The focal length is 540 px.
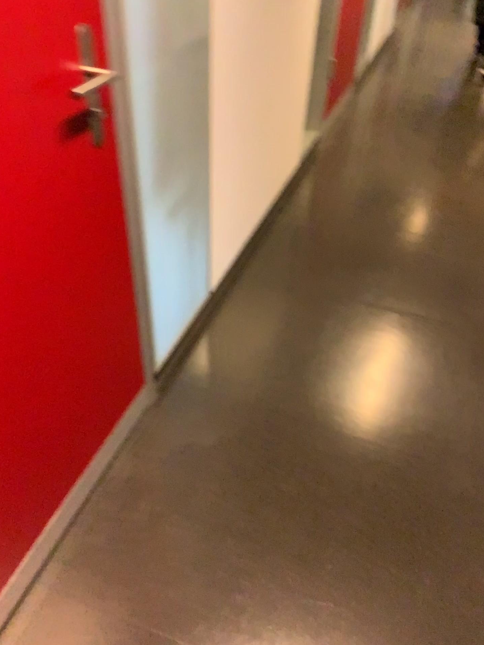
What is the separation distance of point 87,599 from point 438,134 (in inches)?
139

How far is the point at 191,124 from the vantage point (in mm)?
1584

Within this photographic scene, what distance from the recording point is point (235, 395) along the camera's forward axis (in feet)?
6.05

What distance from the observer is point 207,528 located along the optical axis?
1.49 meters

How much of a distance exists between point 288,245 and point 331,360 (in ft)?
2.50

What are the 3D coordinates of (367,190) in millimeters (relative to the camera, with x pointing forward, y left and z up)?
(3007, -694, 734)

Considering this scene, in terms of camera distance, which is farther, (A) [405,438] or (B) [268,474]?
(A) [405,438]

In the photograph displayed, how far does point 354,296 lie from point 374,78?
309 cm

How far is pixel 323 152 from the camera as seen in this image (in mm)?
3371

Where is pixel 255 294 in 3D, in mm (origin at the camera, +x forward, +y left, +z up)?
(2265, -56, 118)

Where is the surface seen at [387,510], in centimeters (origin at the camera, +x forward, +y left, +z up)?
(155, -41, -53)

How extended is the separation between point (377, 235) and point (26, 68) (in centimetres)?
203

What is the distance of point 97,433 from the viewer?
151 centimetres

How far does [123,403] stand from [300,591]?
2.34 ft

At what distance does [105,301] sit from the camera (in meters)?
1.36

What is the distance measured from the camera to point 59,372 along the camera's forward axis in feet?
4.04

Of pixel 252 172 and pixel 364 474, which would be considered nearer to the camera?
pixel 364 474

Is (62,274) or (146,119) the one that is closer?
(62,274)

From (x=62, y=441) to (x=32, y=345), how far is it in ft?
1.08

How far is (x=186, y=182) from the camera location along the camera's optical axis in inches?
65.2

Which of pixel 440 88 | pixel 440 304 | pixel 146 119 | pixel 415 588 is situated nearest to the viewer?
pixel 146 119

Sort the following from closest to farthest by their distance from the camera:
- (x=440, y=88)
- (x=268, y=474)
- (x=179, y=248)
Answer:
(x=268, y=474) → (x=179, y=248) → (x=440, y=88)

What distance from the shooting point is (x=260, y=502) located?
1549 mm
